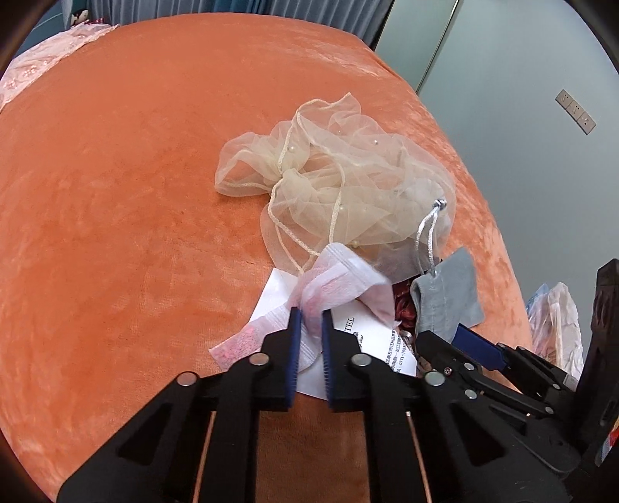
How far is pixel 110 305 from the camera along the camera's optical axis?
108mm

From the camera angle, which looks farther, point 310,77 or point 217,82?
point 310,77

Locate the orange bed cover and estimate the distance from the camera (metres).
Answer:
(116, 193), 0.142 metres

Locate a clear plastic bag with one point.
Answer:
[557,321]

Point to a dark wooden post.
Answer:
(604, 348)

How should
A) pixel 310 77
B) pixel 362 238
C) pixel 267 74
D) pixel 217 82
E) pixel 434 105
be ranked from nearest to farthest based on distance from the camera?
pixel 362 238, pixel 217 82, pixel 267 74, pixel 310 77, pixel 434 105

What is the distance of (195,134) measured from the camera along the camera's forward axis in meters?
0.19

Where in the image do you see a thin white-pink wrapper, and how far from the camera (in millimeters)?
(341, 282), 122 millimeters

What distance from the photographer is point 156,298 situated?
0.397 feet

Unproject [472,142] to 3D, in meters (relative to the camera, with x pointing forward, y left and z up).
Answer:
(1.079, -0.974, 0.655)

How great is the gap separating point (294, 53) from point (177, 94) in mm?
313

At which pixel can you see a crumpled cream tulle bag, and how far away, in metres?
(329, 174), 0.158 metres

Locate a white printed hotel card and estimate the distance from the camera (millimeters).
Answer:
[371,333], 131 millimeters

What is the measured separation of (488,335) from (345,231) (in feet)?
0.59

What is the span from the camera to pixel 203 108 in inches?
8.52

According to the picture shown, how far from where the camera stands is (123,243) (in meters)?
0.13

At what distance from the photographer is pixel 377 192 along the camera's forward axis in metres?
0.15

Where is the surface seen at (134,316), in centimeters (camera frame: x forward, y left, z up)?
(11.1, 10.6, -3.9)

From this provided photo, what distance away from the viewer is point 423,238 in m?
0.14

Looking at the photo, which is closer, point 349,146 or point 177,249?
point 177,249

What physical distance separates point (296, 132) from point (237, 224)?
8.3cm

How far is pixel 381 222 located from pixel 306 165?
0.07 metres

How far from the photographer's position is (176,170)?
0.17 meters
